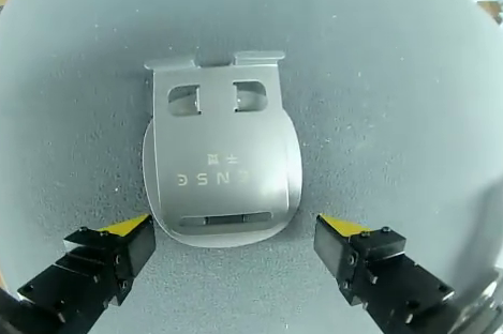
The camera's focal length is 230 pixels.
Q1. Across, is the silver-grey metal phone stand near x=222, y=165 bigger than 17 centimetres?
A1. No

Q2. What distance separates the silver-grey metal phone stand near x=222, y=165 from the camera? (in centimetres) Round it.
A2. The depth is 10 centimetres.

